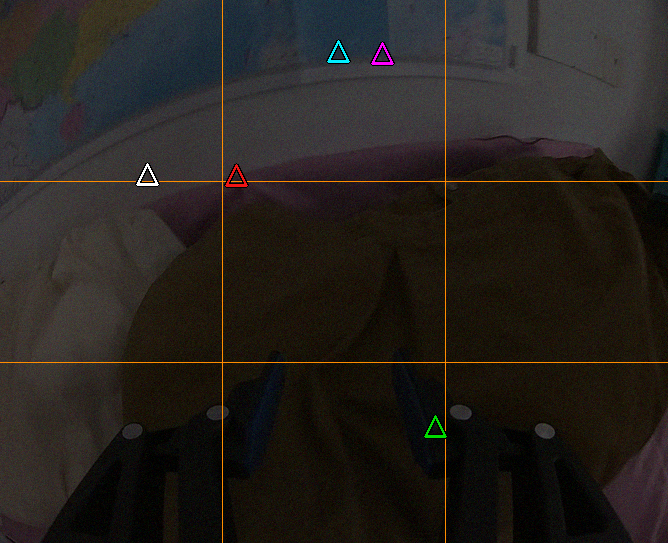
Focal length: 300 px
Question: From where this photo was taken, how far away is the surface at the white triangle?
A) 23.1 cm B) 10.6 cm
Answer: A) 23.1 cm

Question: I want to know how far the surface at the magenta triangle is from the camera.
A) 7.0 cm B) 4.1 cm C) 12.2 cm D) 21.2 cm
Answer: D) 21.2 cm

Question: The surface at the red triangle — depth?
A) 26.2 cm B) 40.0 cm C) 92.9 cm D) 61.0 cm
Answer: A) 26.2 cm

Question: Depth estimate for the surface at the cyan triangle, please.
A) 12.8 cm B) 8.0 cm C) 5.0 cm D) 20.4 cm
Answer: D) 20.4 cm

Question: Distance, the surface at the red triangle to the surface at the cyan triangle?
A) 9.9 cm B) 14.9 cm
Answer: B) 14.9 cm

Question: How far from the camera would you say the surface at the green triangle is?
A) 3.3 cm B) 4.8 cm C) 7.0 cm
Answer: C) 7.0 cm

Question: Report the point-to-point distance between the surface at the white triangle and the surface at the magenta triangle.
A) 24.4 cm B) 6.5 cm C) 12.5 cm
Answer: A) 24.4 cm

